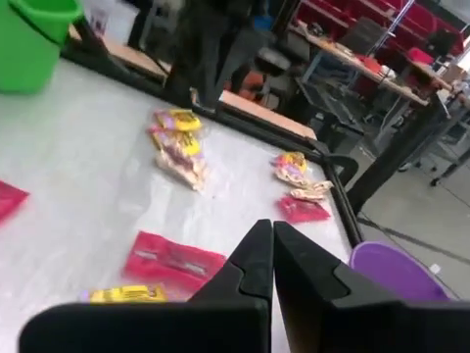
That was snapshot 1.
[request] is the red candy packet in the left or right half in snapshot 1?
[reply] left
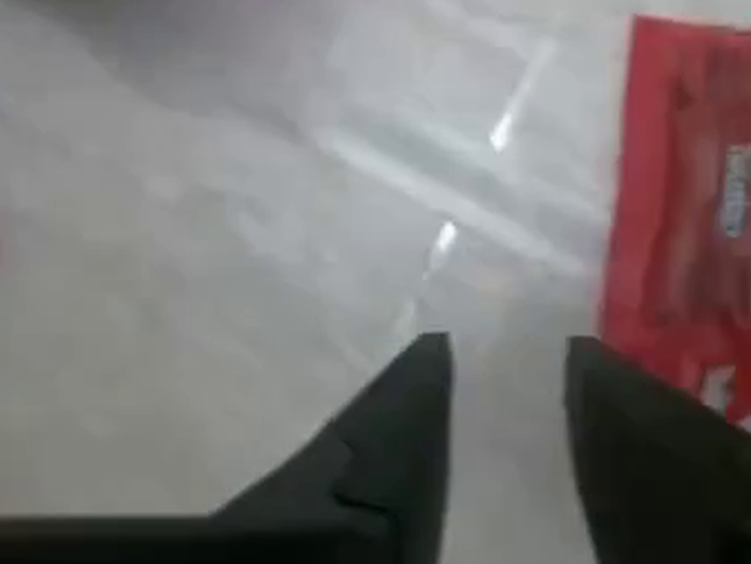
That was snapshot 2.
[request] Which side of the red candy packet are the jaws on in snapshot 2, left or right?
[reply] left
